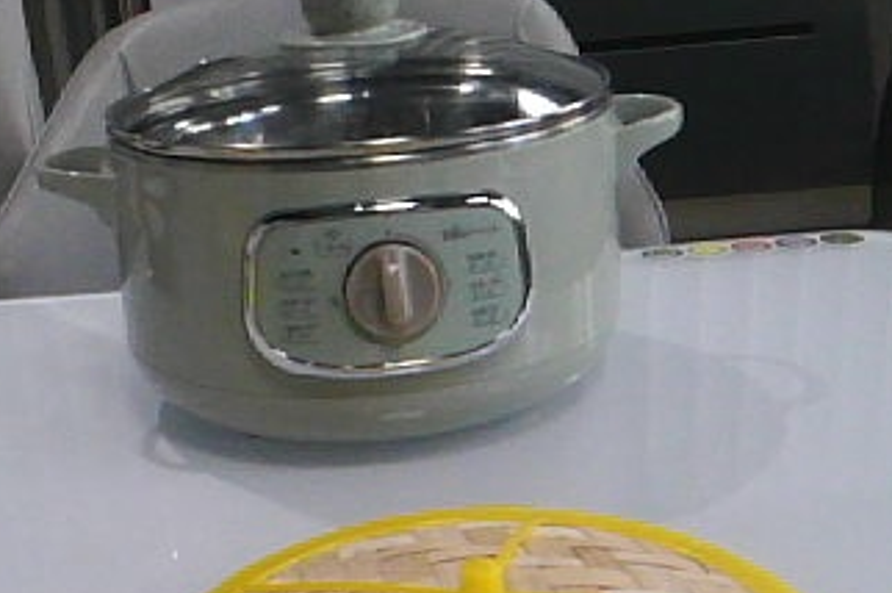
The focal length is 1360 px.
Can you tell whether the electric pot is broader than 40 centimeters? no
